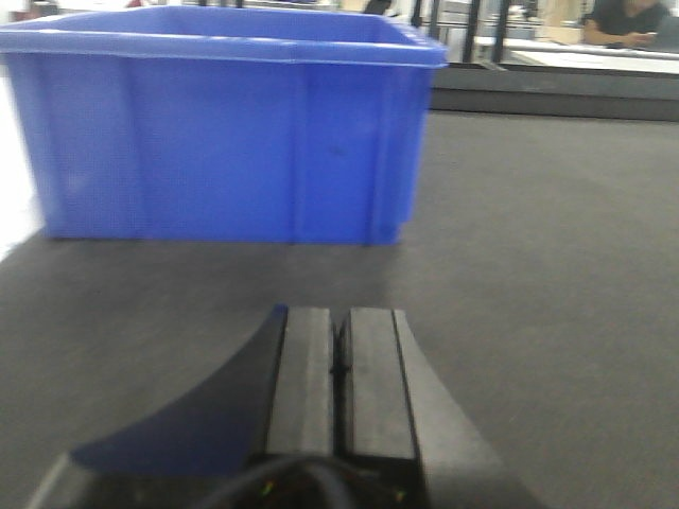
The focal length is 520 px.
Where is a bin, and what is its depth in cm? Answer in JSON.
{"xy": [177, 122], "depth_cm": 40.1}
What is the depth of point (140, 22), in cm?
61.9
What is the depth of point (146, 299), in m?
0.370
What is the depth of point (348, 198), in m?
0.441
